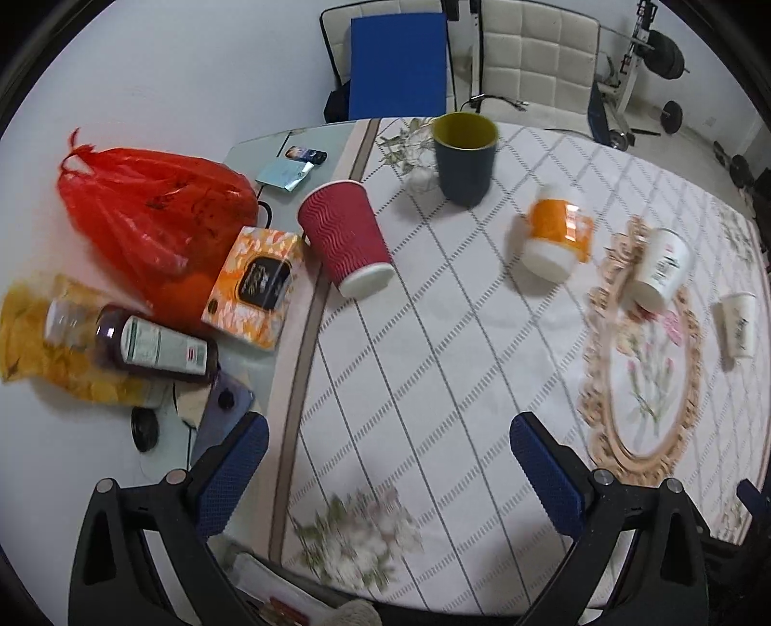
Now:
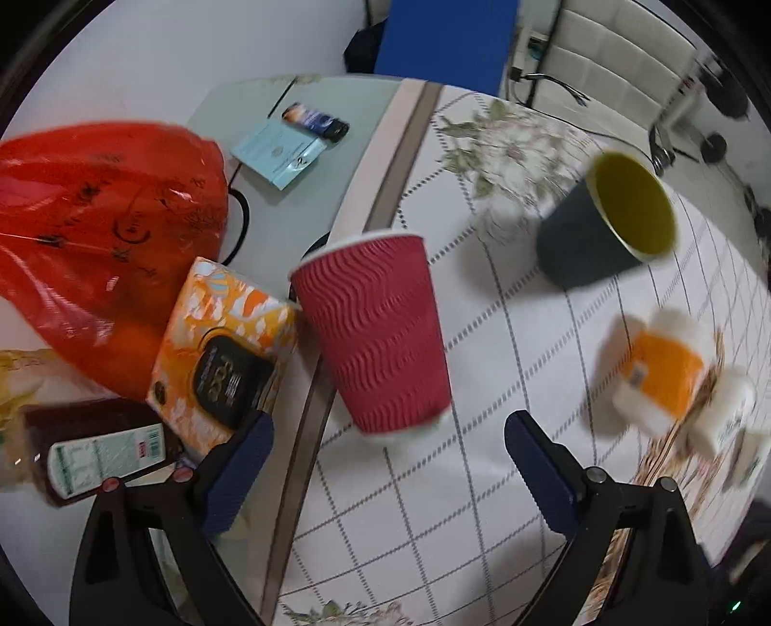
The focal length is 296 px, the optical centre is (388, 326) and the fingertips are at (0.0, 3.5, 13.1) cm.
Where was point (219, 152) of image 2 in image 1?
[247, 180]
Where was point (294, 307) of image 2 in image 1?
[301, 235]
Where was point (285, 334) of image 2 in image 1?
[296, 251]
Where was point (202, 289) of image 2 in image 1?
[247, 238]
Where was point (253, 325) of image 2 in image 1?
[278, 246]
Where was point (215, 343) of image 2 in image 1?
[254, 262]
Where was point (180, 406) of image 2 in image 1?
[227, 306]
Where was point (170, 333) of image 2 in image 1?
[225, 267]
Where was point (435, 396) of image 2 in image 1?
[376, 253]
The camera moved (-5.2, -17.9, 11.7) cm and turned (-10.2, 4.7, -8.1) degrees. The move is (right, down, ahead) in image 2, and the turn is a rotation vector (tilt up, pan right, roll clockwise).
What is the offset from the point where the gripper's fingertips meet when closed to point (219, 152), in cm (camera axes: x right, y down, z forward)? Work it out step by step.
Same point in image 1: (247, 180)
Lens distortion: too large to triangulate
Depth by eye ~ 20.3 cm
Right of the camera ~ -15.5 cm
Down from the camera ~ -15.9 cm
From the fingertips = (right, down, depth) - fingertips = (-15.5, -15.9, 20.3) - (0.0, 3.5, 13.1) = (-15.5, -19.4, 7.2) cm
Between the fingers? no
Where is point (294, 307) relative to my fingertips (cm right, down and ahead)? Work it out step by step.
Same point in image 1: (301, 235)
Lens distortion: too large to triangulate
Depth by eye ~ 20.2 cm
Right of the camera ~ -6.6 cm
Down from the camera ~ -1.3 cm
From the fingertips = (right, down, depth) - fingertips = (-6.6, -1.3, 20.2) - (0.0, 3.5, 13.1) = (-6.6, -4.8, 7.1) cm
Between the fingers? no
